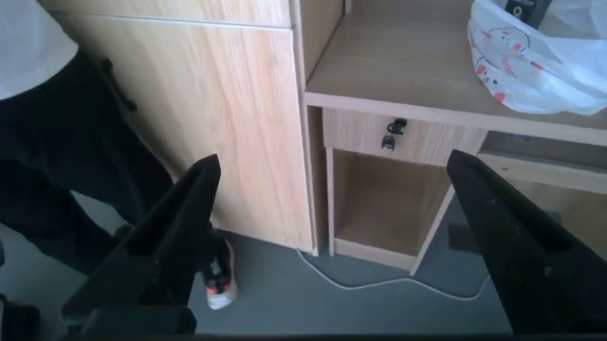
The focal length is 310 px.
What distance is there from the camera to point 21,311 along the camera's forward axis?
36.12 inches

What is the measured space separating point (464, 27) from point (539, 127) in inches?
11.92

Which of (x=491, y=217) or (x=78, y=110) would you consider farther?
(x=78, y=110)

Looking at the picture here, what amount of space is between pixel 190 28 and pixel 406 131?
0.42m

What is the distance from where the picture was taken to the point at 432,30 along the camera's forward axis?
66.0 cm

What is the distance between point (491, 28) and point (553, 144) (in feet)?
0.75

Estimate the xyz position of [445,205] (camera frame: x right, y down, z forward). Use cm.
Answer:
(33.1, 5.9, 72.8)

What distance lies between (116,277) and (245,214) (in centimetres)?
91.2

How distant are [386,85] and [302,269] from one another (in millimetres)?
730

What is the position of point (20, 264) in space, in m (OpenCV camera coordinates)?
(-0.994, 0.296, 1.091)

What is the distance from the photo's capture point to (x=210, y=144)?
75.5cm

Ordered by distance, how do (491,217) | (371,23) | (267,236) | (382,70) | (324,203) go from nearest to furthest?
(491,217) < (382,70) < (371,23) < (324,203) < (267,236)

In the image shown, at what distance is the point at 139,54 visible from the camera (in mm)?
601

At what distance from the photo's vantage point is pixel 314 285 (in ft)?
3.44

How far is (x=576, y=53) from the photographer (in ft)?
1.31

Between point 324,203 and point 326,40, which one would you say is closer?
point 326,40

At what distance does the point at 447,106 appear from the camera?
1.671ft

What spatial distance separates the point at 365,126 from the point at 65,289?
3.654ft

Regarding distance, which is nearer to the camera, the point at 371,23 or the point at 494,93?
the point at 494,93

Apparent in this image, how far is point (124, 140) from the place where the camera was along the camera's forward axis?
0.71 metres

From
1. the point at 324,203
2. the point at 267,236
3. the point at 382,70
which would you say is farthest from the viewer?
the point at 267,236

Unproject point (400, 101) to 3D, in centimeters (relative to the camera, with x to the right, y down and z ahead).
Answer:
(16.4, -13.1, 52.3)

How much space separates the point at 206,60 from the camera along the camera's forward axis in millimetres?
566
